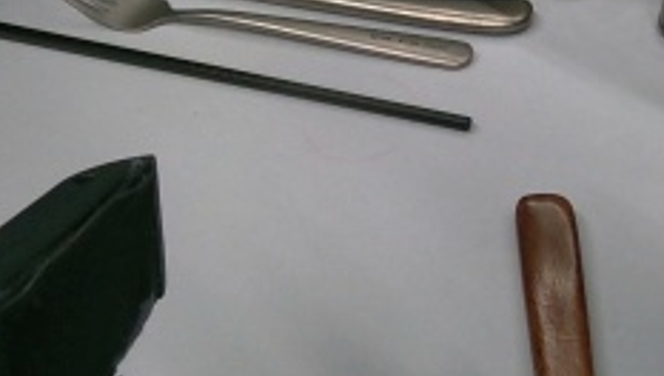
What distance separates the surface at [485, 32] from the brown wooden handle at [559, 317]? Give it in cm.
11.2 cm.
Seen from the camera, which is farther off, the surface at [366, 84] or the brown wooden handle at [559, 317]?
The surface at [366, 84].
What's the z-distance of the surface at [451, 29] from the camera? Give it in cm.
22.4 cm.
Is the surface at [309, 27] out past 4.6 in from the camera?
Yes.
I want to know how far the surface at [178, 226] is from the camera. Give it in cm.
19.5 cm.
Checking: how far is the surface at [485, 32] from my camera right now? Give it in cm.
21.9 cm.
